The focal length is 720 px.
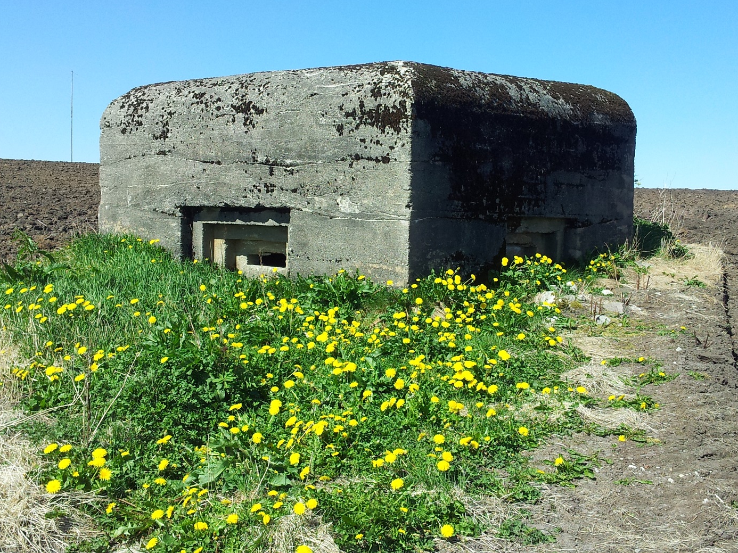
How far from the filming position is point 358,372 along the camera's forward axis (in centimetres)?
421

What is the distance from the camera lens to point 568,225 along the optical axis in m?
7.23

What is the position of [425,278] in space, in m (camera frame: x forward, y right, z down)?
(5.74, 0.45, 0.01)

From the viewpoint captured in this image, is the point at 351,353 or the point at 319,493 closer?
the point at 319,493

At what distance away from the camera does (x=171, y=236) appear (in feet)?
22.6

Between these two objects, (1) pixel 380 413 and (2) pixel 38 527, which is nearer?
(2) pixel 38 527

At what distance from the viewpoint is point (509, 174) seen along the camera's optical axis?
631cm

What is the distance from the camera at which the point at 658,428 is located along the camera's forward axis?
3.99 metres

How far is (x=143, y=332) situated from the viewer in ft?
16.0

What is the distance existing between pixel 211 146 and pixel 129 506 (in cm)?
400

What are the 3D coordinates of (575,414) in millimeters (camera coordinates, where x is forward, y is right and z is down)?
(4070, 1163, 775)

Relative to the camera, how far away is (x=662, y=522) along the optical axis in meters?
3.11

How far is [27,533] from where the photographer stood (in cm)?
302

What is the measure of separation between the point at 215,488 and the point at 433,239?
3030 millimetres

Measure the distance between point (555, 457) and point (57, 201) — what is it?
29.7 feet

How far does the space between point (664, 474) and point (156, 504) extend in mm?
2376

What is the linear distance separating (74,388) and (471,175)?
3.50 metres

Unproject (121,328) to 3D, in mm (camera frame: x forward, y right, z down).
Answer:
(4989, -1713, 358)

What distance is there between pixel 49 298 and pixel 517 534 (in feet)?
12.9

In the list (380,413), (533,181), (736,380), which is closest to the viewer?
(380,413)

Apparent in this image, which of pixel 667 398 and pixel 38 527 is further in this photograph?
pixel 667 398

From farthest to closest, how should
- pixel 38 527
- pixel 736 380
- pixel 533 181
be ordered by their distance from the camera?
1. pixel 533 181
2. pixel 736 380
3. pixel 38 527

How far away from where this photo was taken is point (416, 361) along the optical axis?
4355 mm
